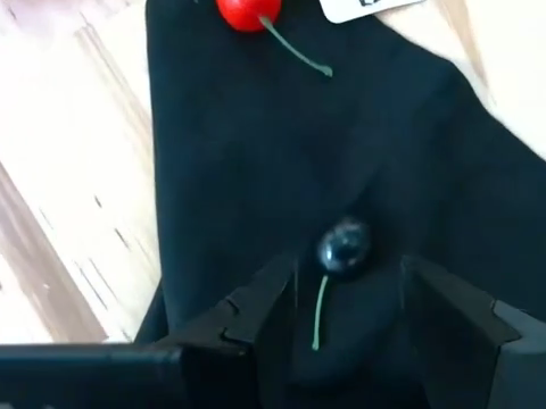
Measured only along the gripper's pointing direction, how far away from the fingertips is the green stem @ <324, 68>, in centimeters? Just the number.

6.1

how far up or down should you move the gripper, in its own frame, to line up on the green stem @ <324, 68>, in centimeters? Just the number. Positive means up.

5.8

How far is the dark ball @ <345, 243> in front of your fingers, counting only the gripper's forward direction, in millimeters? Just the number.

26

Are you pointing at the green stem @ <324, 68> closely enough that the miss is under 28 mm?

no

